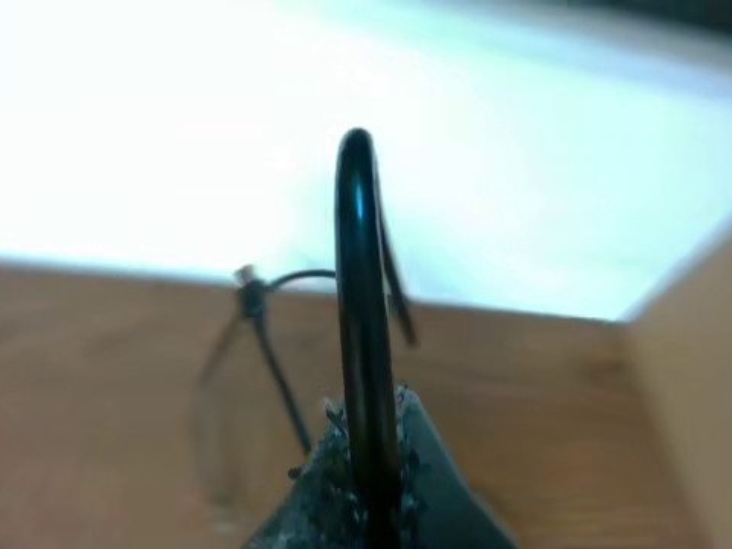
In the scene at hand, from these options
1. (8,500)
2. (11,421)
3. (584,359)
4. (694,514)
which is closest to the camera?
(8,500)

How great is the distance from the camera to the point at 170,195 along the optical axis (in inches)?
21.19

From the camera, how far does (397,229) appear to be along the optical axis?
23.57 inches

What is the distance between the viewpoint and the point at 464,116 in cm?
48.7

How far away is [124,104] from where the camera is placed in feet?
1.492

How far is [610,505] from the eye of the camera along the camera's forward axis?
568 millimetres

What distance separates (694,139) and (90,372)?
2.287ft

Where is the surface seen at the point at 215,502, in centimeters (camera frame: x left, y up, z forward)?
(14.7, -22.3, 48.3)

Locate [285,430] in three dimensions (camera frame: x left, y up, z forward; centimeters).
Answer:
(8.8, -17.1, 54.4)

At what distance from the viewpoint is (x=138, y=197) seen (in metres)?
0.537

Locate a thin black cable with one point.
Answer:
(395, 281)

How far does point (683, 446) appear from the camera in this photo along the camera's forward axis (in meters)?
0.628

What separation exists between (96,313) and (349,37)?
0.427 meters

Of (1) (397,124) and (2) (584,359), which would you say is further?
(2) (584,359)

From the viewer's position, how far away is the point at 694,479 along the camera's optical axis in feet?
1.995

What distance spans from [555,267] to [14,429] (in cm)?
65.3

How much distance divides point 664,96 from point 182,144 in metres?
0.479
